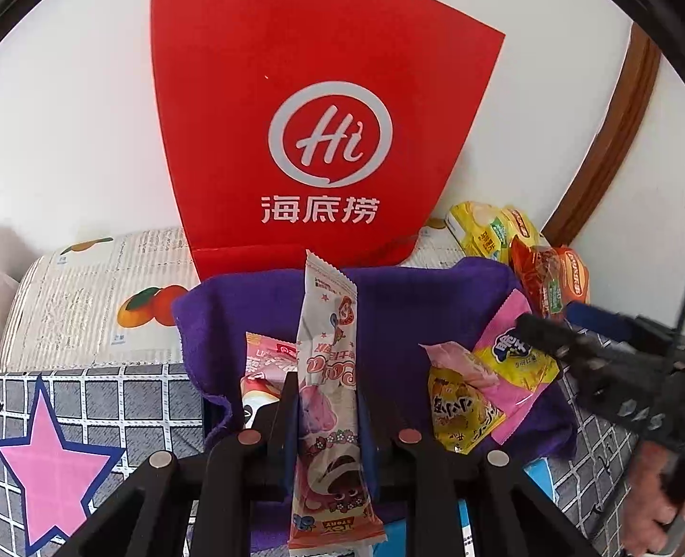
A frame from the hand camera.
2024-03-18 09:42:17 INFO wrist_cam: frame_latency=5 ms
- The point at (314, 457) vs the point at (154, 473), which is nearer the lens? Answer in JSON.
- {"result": "point at (154, 473)"}
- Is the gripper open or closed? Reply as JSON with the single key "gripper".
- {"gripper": "open"}
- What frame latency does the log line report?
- The log line reports a frame latency of 5 ms.
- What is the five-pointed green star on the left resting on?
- The star is pink with a dark blue border, not green, and it lies on a grey checked cloth.
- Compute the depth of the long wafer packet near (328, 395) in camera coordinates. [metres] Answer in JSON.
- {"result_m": 0.098}
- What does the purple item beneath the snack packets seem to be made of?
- It seems to be made of soft fabric, like a towel.
